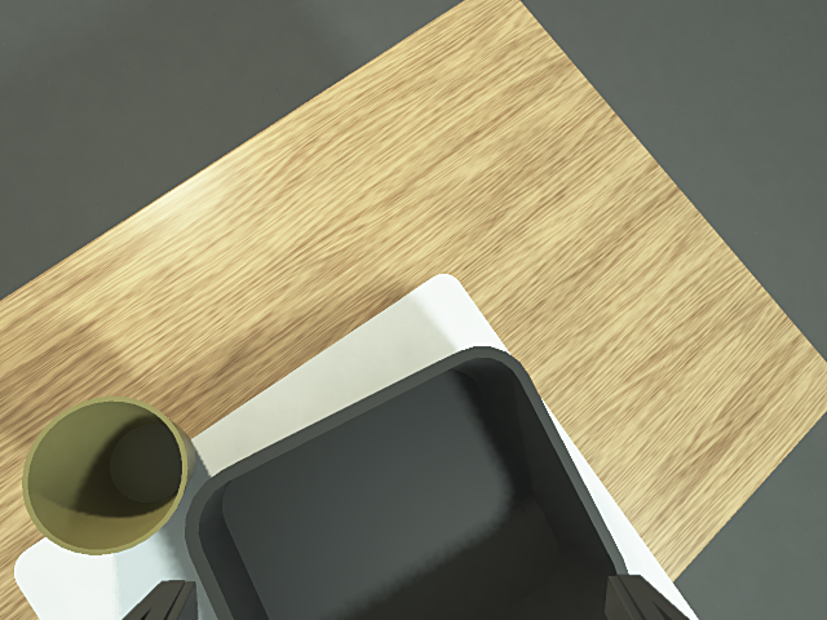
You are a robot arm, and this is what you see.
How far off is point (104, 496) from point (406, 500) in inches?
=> 8.6 inches
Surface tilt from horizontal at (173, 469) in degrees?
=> 0°
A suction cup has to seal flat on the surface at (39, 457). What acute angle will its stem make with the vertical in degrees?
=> 81°
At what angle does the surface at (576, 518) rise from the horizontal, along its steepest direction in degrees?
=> 90°
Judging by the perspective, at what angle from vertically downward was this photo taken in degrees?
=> 15°
